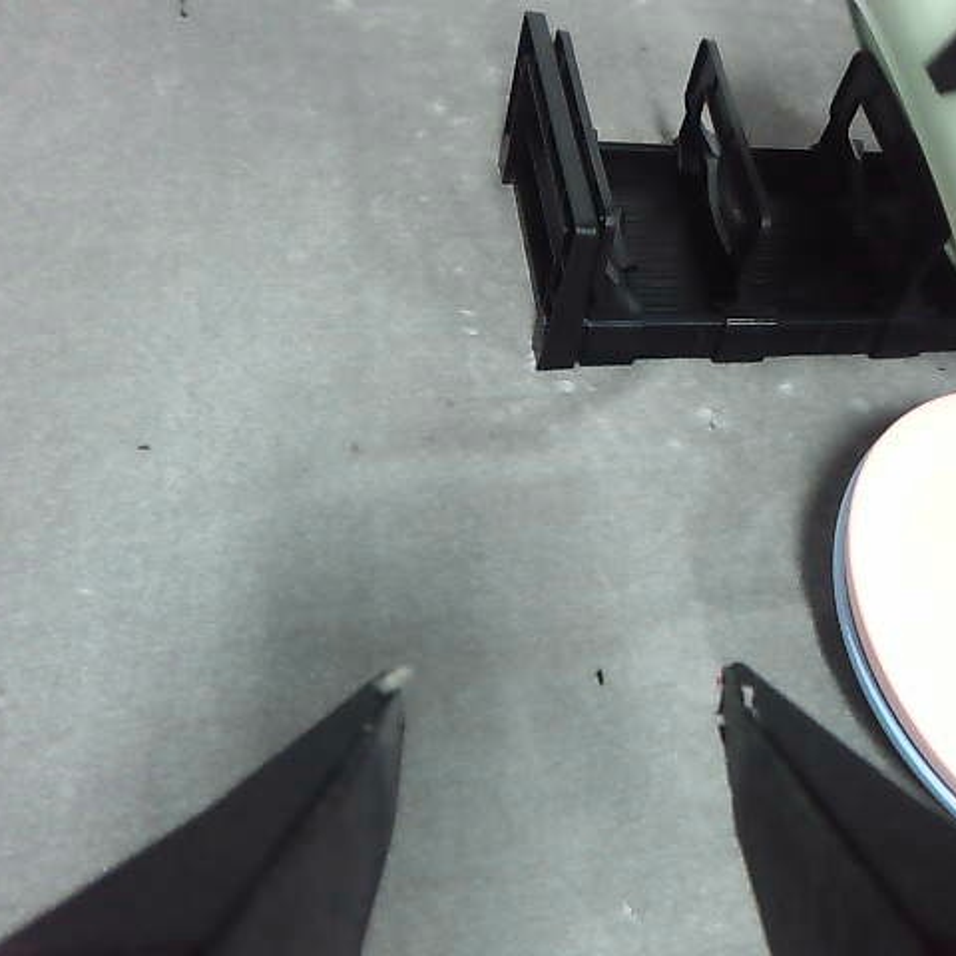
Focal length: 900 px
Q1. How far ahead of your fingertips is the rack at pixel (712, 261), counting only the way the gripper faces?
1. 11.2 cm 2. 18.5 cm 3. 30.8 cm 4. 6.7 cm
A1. 3

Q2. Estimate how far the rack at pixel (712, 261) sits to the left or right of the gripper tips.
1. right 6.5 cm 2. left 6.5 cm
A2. 1

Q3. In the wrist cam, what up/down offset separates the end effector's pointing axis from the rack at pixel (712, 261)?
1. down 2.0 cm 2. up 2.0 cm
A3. 2

